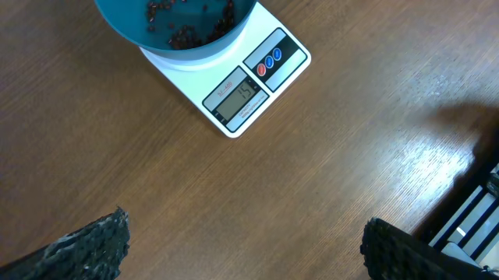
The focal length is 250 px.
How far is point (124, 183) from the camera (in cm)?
32.1
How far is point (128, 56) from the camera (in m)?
0.34
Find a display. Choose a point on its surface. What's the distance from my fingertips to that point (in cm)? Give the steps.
Where the fingertips would meet: at (247, 230), depth ≈ 9.5 cm
Display: at (243, 92), depth ≈ 31.8 cm
Ahead = object depth - fingertip depth = 31.8 - 9.5 = 22.3 cm
Right of the fingertips ≈ -0.8 cm
Down from the fingertips ≈ -9.4 cm
Distance = √(ahead² + right² + down²) = √(22.3² + (-0.8)² + (-9.4)²) = 24.2 cm
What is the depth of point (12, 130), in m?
0.33
